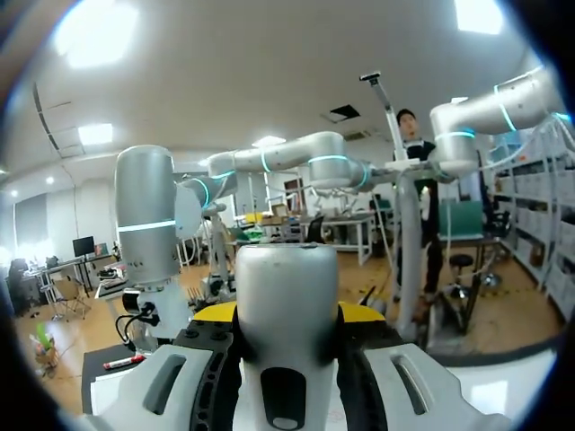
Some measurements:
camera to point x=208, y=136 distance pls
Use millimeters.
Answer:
3053 millimeters
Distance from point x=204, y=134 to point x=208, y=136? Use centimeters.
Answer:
12.6 centimeters
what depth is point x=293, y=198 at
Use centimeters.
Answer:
553.9 centimeters
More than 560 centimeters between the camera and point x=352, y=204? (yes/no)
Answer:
no
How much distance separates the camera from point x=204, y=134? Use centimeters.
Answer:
293.4 centimeters
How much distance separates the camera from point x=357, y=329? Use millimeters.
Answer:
74 millimeters
